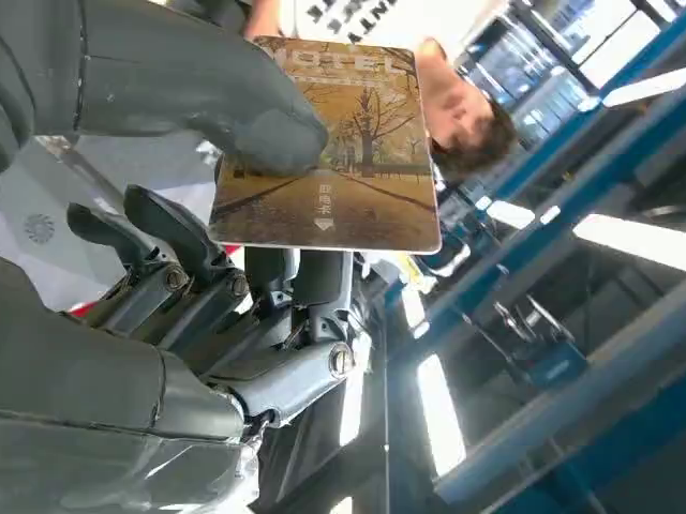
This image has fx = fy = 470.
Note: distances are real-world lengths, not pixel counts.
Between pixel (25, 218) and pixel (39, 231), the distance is 0.2 feet.
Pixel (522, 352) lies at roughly 7.7 feet from the camera.
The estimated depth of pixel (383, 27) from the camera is 3.5 feet.
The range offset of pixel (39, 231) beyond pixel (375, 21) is 0.9 feet.
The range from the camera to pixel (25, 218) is 4.3 feet.
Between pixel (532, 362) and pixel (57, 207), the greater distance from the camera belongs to pixel (532, 362).
